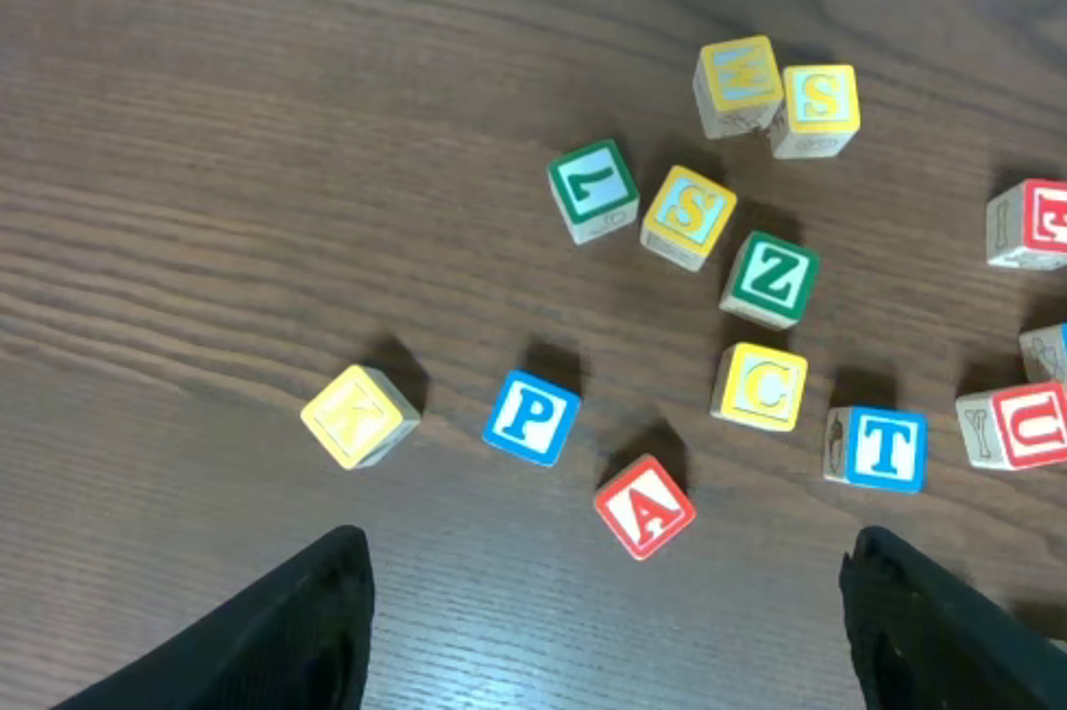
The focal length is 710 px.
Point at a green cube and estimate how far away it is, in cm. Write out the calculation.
Location: (767, 288)
Opposite edges: (757, 320), (786, 242)
Size in the image = √((786 - 757)² + (320 - 242)²) = 83 px
Real size ≈ 3.4 cm
Depth = focal length · real size / size in the image = 710 · 3.4 / 83 = 29.1 cm
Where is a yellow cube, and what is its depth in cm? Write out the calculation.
Location: (763, 373)
Opposite edges: (719, 377), (800, 396)
Size in the image = √((800 - 719)² + (396 - 377)²) = 83 px
Real size ≈ 3.2 cm
Depth = focal length · real size / size in the image = 710 · 3.2 / 83 = 27.4 cm
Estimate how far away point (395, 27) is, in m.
0.337
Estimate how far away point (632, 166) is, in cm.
32.6
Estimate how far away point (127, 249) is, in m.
0.319
